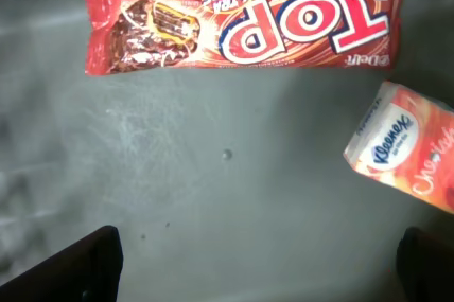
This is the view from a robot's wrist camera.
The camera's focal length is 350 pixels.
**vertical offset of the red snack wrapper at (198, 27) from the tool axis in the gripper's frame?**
3.8 cm up.

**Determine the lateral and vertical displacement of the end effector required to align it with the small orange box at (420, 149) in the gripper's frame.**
9.1 cm right and 2.4 cm down.

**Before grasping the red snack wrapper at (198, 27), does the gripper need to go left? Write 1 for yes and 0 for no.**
1

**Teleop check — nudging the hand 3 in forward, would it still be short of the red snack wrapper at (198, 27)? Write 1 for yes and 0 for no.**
1

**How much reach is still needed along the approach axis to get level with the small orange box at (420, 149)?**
9.4 cm.

